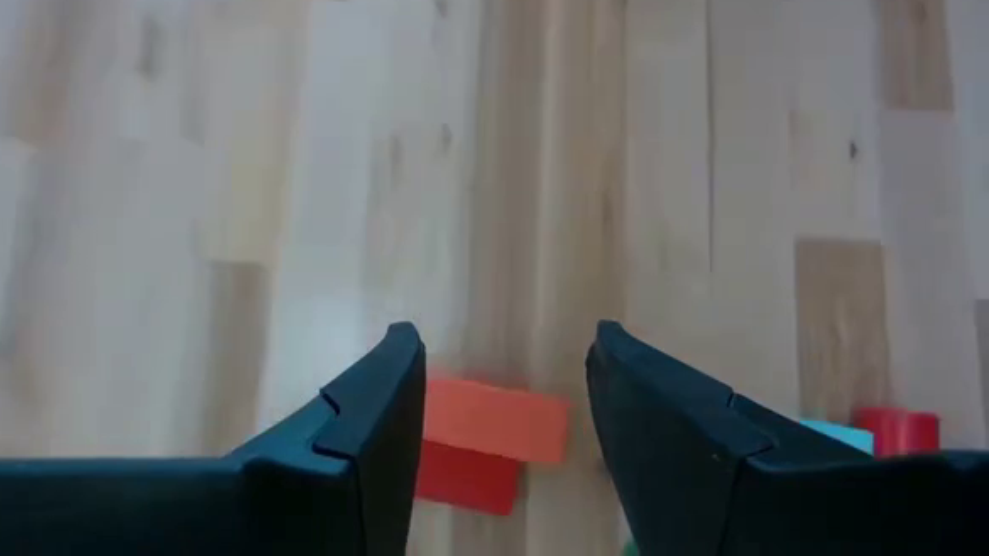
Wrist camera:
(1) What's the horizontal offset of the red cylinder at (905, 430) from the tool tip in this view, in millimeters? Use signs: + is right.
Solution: 188
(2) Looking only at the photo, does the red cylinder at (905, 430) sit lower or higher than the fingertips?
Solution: lower
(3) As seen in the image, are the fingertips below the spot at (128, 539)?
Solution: no
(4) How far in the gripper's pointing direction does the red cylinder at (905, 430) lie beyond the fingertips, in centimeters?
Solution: 10.2
